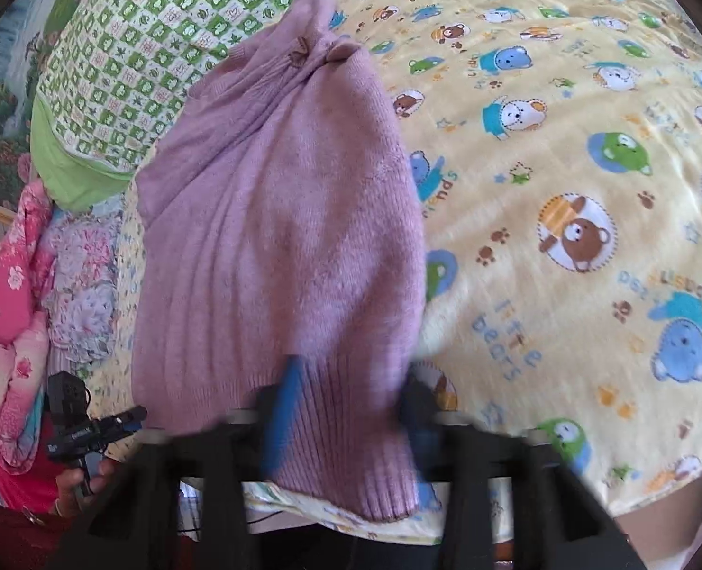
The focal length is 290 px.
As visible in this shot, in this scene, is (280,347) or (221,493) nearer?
(221,493)

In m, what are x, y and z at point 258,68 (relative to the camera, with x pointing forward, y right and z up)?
(0.292, -0.119, 0.285)

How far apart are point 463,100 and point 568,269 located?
0.367 ft

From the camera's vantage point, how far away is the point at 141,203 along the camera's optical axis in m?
0.426

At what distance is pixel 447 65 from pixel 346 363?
19.6 centimetres

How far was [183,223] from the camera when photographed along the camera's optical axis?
0.327m

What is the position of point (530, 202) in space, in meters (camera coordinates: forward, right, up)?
(0.098, 0.072, 0.033)

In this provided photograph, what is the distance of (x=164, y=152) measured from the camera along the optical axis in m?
0.407

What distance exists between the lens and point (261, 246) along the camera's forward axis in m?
0.194

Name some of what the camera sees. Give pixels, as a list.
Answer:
- green checked quilt (133,47)

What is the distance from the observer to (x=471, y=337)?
0.101 meters

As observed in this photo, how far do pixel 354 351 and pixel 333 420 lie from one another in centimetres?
3.2

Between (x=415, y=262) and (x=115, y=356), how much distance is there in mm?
665

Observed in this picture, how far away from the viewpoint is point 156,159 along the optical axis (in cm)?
41.9

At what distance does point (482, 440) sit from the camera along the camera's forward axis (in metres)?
0.067

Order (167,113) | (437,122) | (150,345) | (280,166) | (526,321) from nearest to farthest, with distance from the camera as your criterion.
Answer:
(526,321) < (437,122) < (280,166) < (150,345) < (167,113)

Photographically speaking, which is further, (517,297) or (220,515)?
(517,297)

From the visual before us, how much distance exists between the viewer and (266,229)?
0.195 metres
